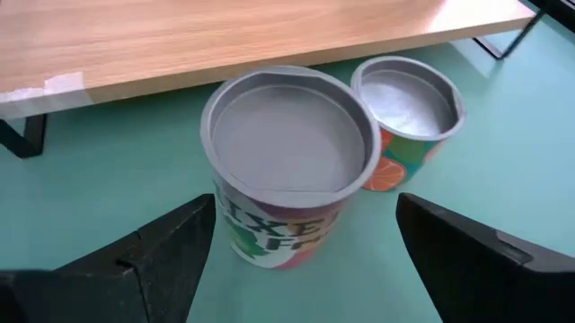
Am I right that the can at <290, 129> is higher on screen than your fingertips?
Yes.
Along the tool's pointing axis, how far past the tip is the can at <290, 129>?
Still 0.022 metres.
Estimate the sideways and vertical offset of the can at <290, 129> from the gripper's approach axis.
It's 0.009 metres left and 0.025 metres up in the gripper's frame.
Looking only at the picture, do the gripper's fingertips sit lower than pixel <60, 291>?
No.
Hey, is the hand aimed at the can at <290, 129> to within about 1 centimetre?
No.
